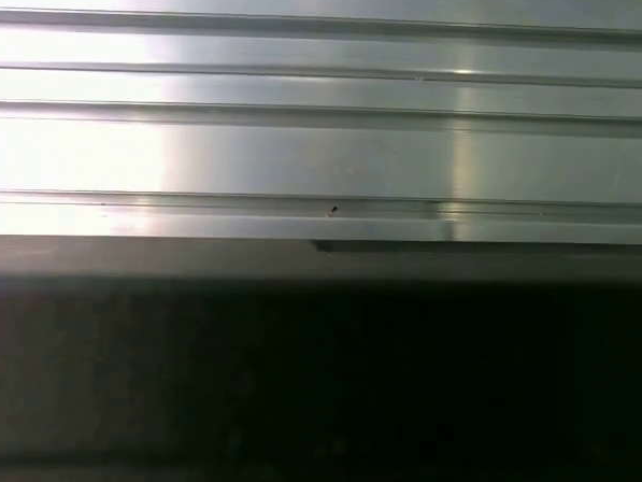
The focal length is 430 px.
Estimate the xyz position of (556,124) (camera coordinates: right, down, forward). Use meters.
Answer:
(0.111, -0.055, 0.201)

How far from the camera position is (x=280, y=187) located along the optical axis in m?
0.201

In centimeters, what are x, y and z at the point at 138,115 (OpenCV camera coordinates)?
(-8.3, -5.7, 19.0)

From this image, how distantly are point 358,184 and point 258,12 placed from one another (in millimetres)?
87

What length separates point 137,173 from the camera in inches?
7.70

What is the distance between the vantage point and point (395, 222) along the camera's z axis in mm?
207

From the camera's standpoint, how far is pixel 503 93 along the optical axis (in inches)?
7.78

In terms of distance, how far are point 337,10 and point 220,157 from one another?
82 mm

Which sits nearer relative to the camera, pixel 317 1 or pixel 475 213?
pixel 317 1

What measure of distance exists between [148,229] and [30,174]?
57 mm

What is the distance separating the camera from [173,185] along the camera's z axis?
19.8 centimetres

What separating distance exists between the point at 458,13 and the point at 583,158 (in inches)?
3.58

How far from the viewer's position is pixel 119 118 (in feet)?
0.624

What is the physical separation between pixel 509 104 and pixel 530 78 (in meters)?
0.015

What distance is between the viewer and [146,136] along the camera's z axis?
0.633 ft

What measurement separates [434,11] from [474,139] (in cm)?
5.9

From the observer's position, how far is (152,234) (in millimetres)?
203

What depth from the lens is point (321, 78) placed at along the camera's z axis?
0.631 ft

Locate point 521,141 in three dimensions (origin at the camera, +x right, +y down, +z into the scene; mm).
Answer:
(95, -47, 202)
